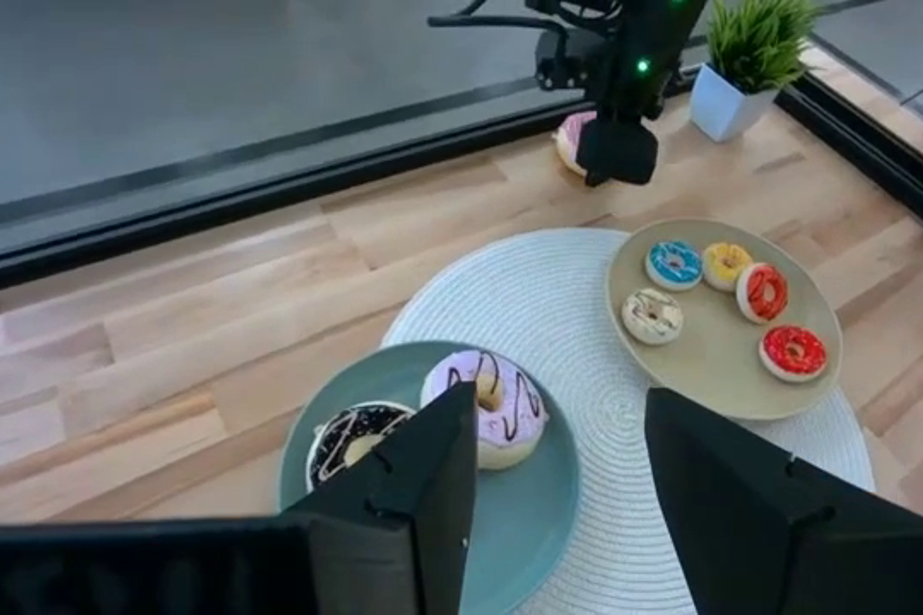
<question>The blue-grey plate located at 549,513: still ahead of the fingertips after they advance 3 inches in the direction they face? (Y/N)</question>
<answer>Y</answer>
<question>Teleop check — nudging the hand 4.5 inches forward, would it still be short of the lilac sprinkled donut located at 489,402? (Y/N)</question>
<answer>Y</answer>
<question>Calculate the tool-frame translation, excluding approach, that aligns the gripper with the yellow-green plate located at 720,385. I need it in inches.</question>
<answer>right by 5.7, then down by 5.6</answer>
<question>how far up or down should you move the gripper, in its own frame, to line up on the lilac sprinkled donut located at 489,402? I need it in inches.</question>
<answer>down by 4.5</answer>
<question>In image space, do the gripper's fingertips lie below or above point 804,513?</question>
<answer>above</answer>
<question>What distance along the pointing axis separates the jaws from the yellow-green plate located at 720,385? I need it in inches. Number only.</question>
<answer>11.3</answer>
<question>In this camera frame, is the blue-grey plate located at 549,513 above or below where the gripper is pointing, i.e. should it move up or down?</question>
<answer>down</answer>
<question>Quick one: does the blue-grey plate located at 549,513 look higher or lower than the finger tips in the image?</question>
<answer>lower</answer>
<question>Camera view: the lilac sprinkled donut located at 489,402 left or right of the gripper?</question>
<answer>left</answer>
